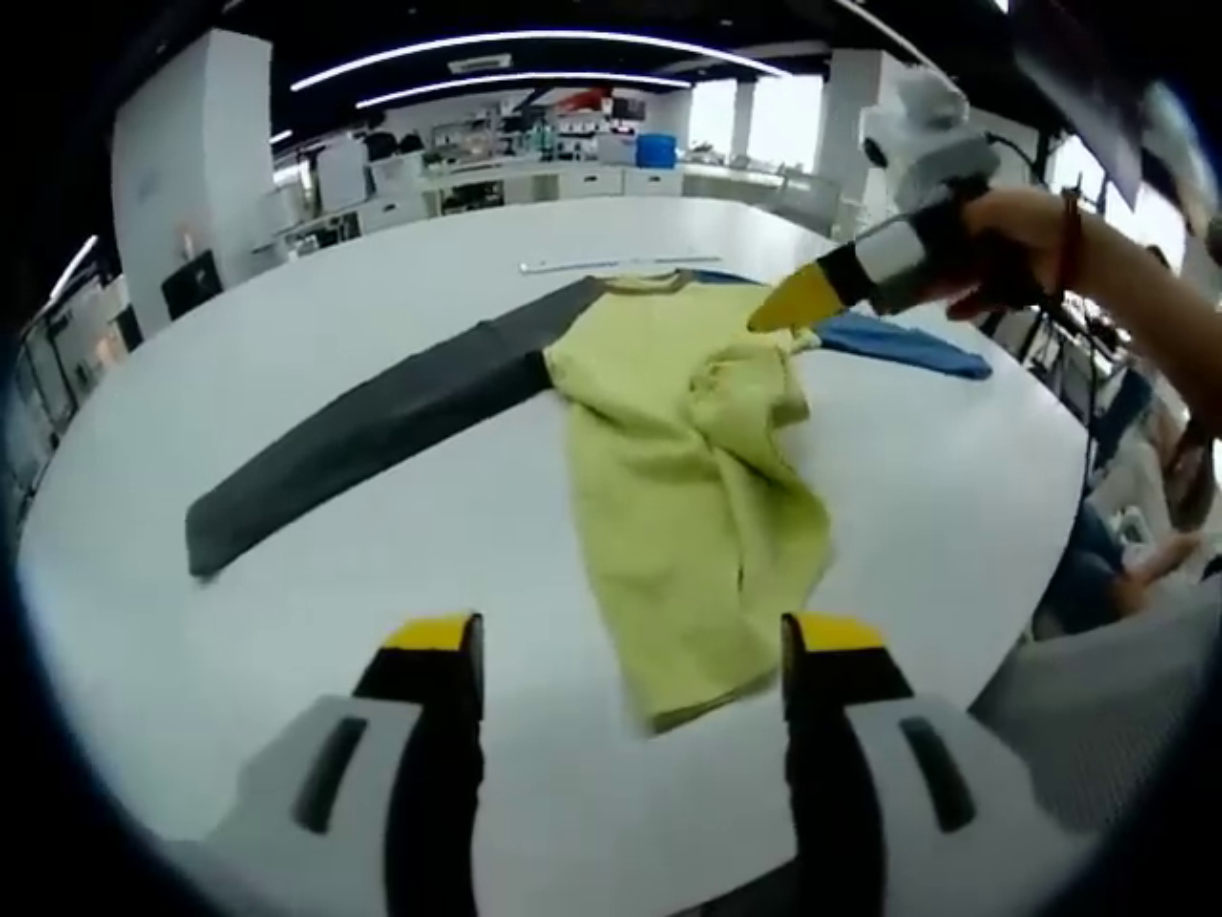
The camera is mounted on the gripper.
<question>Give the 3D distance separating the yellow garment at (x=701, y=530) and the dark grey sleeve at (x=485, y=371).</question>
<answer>19.2 cm</answer>
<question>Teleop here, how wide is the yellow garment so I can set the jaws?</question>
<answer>12.3 cm</answer>
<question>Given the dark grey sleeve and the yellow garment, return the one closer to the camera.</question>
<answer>the yellow garment</answer>
